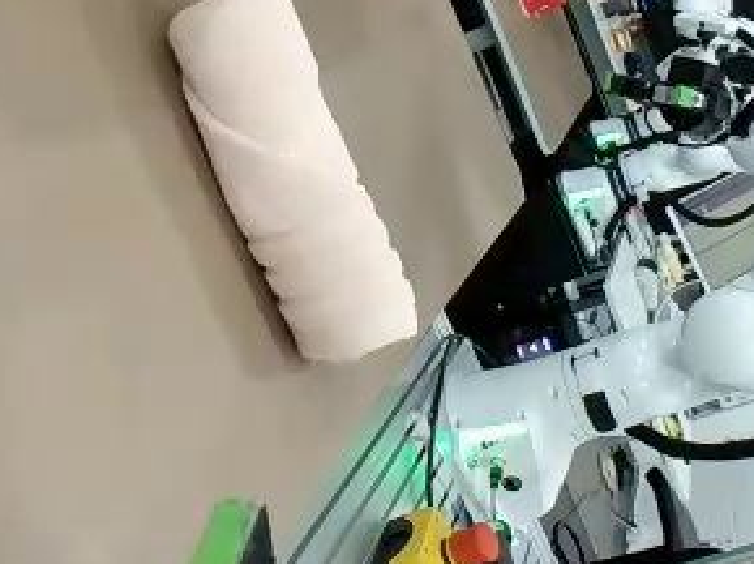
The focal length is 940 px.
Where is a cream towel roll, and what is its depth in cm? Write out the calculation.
Position in the image: (285, 173)
Opposite edges: (229, 201), (346, 151)
Size in pixels = √((346 - 229)² + (201 - 151)²) = 127 px
True size ≈ 7.1 cm
Distance from the camera = focal length × true size / size in pixels = 940 × 7.1 / 127 = 52.6 cm
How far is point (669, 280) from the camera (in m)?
2.880
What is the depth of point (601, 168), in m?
2.297
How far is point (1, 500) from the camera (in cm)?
28.9
